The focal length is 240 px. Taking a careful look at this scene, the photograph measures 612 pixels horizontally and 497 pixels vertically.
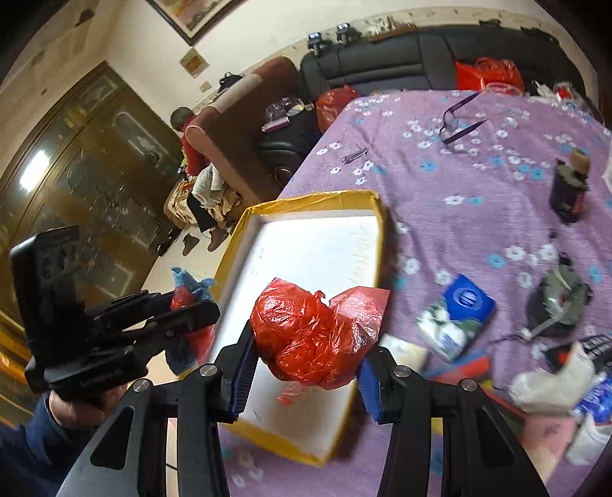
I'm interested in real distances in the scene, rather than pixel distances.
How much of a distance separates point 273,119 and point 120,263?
2467 mm

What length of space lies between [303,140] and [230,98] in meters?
0.496

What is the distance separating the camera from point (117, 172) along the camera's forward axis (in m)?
2.018

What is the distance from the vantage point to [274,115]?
1.236 m

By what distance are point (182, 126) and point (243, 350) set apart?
1.931m

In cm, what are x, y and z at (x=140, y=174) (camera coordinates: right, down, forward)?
(-202.5, -111.8, 229.7)

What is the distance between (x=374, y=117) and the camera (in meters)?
0.459

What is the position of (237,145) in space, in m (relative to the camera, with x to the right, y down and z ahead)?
(-0.367, -0.672, 1.181)

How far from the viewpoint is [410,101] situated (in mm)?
427

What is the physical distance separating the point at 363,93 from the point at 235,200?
108.1 cm

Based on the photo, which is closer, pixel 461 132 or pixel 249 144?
pixel 461 132

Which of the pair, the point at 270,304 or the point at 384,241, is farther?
the point at 384,241

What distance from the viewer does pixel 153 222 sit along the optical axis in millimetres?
2583

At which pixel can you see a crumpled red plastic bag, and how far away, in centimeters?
(313, 337), 9.5 centimeters

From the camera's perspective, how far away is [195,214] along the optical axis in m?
1.823

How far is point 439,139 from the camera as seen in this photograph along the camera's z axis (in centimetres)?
32.7

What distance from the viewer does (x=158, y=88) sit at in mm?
1828

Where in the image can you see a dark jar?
[569,191]

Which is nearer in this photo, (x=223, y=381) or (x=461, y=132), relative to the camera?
(x=223, y=381)
